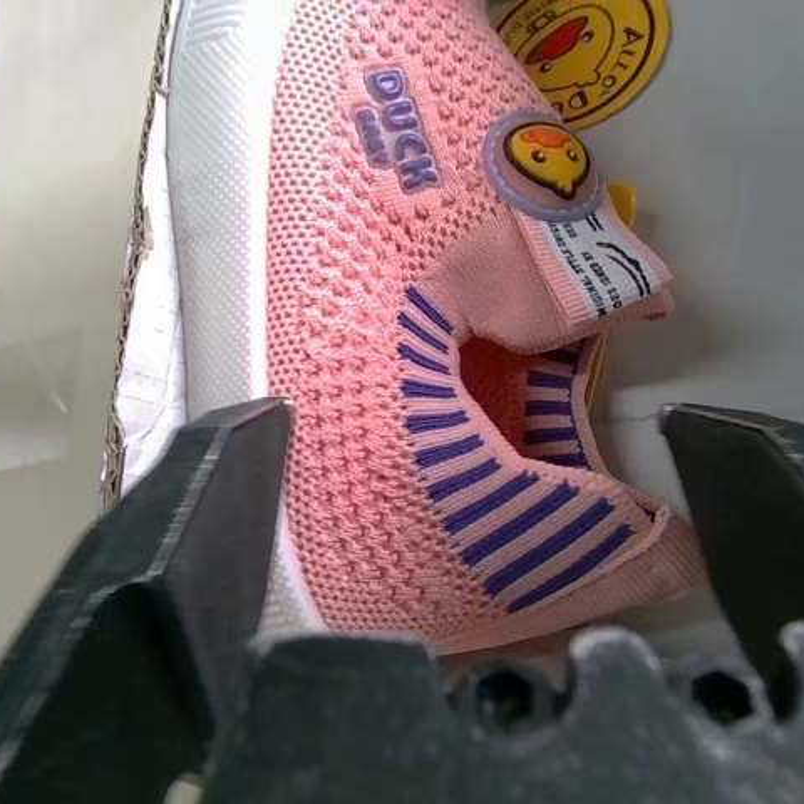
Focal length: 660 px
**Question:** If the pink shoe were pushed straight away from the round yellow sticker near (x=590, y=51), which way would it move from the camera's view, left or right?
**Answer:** Left.

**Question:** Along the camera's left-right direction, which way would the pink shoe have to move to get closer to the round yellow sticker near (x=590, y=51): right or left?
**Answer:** Right.

